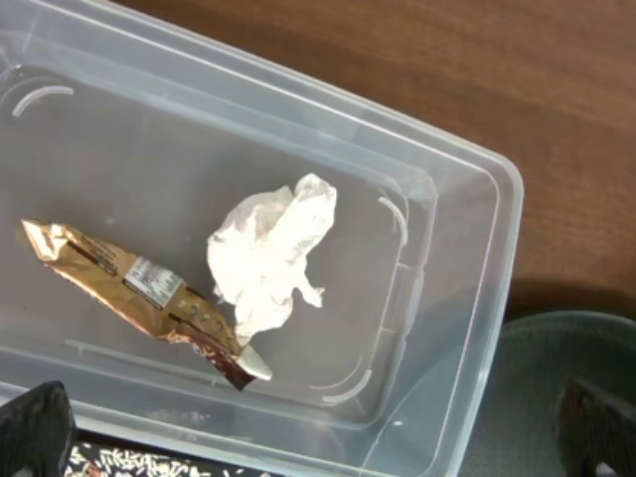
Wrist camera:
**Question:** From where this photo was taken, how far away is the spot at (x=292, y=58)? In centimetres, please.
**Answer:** 36.1 cm

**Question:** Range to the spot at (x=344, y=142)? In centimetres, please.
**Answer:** 33.7 cm

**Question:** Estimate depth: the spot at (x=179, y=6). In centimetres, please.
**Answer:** 34.6 cm

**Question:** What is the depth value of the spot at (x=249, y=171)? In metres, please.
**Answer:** 0.342 m

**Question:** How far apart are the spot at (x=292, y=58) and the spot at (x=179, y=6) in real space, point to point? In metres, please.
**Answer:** 0.087 m

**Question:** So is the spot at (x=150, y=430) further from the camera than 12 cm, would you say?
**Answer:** yep

